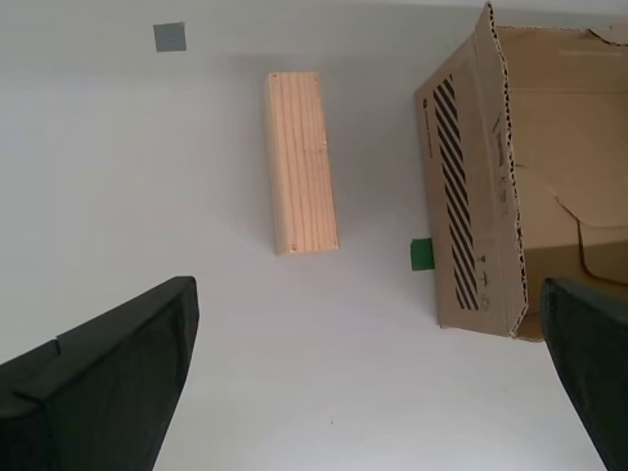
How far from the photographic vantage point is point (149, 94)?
39.0cm

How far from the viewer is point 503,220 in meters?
0.276

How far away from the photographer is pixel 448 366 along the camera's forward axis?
409 millimetres

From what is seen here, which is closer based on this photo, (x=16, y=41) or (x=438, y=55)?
(x=16, y=41)

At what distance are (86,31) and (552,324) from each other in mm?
405

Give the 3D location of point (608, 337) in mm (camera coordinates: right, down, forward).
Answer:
(49, 17, 83)

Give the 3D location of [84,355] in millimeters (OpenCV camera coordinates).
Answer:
(-31, 16, 70)

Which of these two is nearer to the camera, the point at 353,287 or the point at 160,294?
the point at 160,294

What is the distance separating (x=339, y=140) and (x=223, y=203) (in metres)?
0.107

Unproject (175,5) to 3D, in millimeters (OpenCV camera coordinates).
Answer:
(-112, -185, 401)

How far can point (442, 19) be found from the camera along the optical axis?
43.7 cm

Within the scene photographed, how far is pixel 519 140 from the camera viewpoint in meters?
0.432

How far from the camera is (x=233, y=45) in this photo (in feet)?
1.329

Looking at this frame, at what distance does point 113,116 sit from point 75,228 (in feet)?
0.294

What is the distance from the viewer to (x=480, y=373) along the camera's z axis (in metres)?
0.412

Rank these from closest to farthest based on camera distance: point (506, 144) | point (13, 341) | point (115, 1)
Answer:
1. point (506, 144)
2. point (13, 341)
3. point (115, 1)

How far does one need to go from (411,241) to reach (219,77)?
20.4 centimetres

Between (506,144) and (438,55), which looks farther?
(438,55)

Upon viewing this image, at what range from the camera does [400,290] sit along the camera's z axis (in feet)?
1.342

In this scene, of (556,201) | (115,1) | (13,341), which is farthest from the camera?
(556,201)

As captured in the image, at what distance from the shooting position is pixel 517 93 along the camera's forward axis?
0.437 m

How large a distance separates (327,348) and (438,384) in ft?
0.312

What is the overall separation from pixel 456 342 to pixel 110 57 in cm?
35.7
